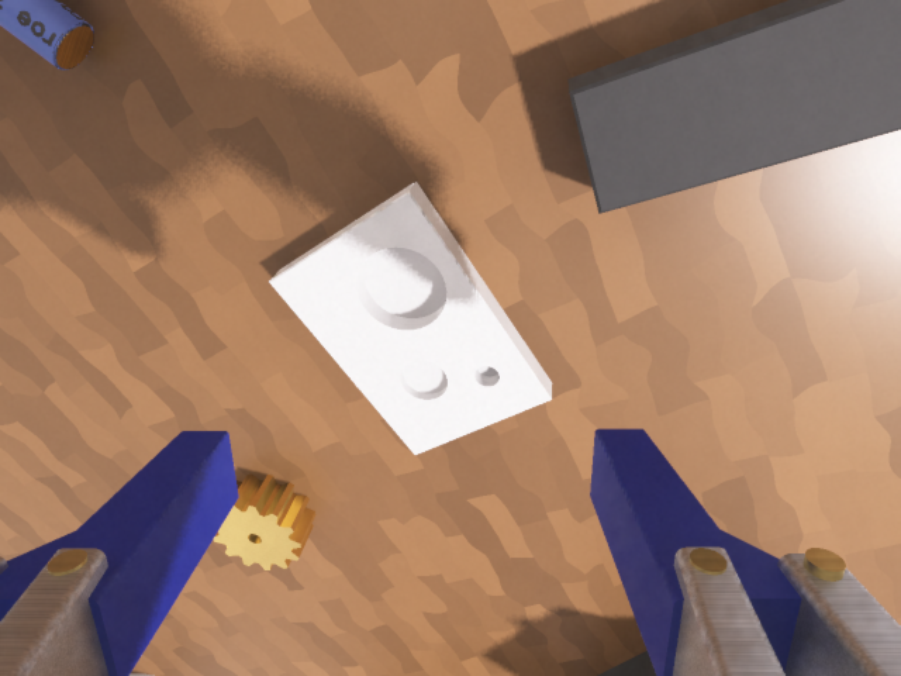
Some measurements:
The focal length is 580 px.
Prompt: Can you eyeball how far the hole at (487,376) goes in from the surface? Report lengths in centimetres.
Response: ~0.6 cm

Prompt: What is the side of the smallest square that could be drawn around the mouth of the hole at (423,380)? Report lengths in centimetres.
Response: ~1.6 cm

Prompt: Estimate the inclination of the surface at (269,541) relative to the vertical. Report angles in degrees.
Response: ~89 degrees

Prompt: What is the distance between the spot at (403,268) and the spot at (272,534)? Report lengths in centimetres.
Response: ~12.6 cm

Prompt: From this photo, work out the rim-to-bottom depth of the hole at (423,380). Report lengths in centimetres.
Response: ~0.3 cm

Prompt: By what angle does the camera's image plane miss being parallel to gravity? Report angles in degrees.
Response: ~57 degrees

